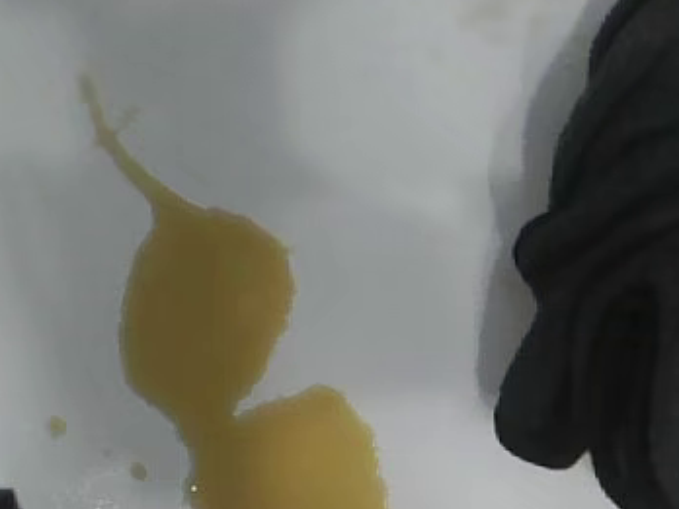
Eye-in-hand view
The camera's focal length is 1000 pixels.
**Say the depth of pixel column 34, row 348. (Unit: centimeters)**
29.0 centimeters

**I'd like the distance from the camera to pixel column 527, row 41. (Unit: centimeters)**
23.8 centimeters

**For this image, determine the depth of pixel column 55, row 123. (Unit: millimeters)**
282 millimeters

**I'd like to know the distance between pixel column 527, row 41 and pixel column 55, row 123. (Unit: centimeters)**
13.1 centimeters

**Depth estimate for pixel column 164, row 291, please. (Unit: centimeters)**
27.5 centimeters

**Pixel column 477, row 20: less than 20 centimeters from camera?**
no

